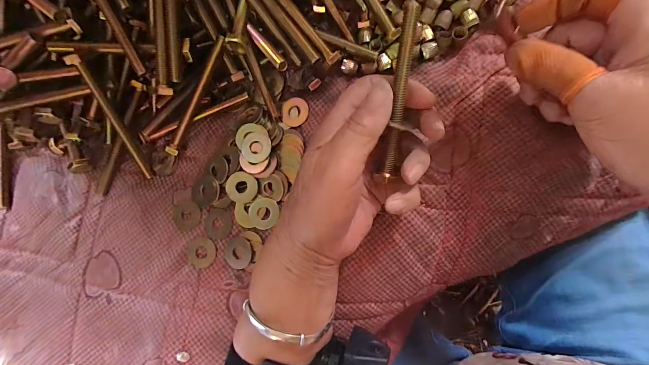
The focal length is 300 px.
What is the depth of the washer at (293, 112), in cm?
24.9
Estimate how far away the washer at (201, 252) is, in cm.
24.6
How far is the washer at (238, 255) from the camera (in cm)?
23.9
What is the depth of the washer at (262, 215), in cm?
24.0
